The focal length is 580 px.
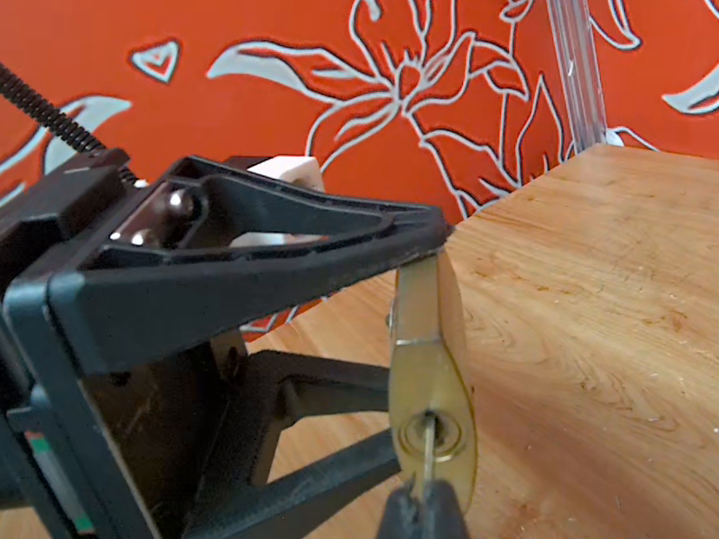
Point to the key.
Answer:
(425, 453)

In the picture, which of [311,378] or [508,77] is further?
[508,77]

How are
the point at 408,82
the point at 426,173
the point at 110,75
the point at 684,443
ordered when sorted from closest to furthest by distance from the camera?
the point at 684,443
the point at 110,75
the point at 408,82
the point at 426,173

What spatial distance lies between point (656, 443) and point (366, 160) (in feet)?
1.349

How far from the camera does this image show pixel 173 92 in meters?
0.548

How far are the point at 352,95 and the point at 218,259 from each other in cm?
52.0

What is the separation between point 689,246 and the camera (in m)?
0.469

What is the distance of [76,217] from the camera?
13.9 centimetres

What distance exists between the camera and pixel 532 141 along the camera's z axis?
73.7cm

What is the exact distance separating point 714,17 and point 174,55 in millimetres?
539

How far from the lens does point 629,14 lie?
2.058 ft

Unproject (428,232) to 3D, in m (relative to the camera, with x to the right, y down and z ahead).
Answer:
(0.017, -0.009, 0.136)

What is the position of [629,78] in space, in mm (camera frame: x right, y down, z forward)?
(336, -222, 668)

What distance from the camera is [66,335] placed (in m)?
0.125

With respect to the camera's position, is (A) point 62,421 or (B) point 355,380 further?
(B) point 355,380

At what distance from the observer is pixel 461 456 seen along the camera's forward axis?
0.127 metres

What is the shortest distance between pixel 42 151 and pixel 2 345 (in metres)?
0.448

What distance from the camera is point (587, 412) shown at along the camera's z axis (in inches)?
14.38
